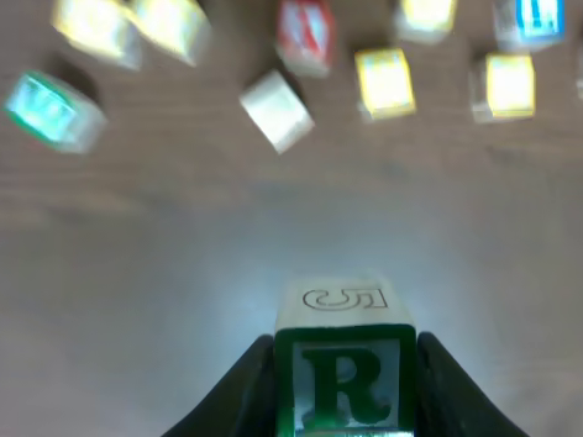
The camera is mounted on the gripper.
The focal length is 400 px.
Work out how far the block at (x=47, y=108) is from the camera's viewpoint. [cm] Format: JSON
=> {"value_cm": 22.9}
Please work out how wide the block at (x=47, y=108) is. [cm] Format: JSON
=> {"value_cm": 3.4}
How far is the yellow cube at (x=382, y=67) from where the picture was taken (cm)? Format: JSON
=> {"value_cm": 24.3}
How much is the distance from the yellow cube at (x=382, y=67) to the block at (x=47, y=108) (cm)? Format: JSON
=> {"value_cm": 19.7}
